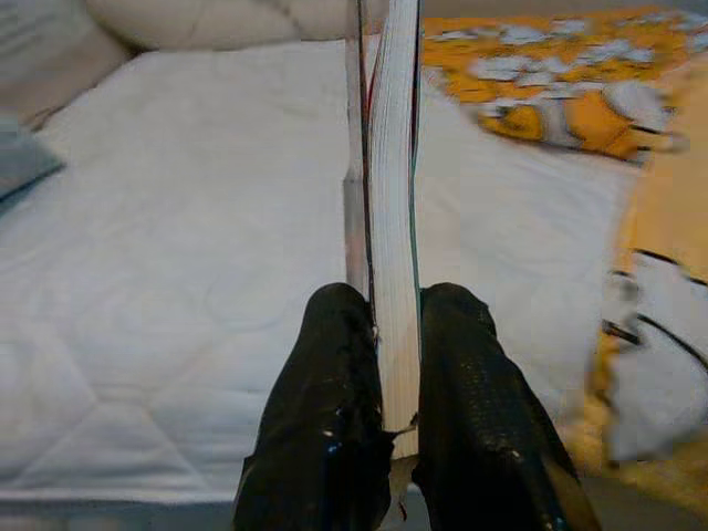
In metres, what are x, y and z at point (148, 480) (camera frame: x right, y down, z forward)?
(-0.152, 0.163, 0.335)

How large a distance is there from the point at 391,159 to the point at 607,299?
365 mm

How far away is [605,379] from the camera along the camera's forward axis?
1.124ft

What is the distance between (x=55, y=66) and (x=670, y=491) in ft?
3.819

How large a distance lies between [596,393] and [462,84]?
0.643m

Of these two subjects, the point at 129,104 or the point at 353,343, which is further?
the point at 129,104

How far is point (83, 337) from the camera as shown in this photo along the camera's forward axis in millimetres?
379

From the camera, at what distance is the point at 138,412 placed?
34.4 cm

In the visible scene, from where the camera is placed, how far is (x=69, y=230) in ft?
1.634

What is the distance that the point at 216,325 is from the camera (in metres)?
0.385

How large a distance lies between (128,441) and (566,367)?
34.2 centimetres

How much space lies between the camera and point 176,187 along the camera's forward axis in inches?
22.67

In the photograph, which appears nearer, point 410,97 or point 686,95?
point 410,97

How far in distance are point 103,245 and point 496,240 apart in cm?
41.1

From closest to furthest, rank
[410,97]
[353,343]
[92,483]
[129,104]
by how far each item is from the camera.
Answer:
[353,343]
[410,97]
[92,483]
[129,104]

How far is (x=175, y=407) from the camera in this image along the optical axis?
1.131 ft

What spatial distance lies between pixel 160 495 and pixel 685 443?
39.4 centimetres

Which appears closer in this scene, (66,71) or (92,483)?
(92,483)

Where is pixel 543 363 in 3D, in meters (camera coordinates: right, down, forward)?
(0.153, 0.081, 0.358)

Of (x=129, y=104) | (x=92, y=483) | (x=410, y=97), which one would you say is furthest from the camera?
(x=129, y=104)

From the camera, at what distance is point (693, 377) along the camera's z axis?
340 mm

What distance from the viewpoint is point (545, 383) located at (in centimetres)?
35.2

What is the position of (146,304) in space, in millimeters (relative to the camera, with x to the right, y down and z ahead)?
(-185, 38, 404)
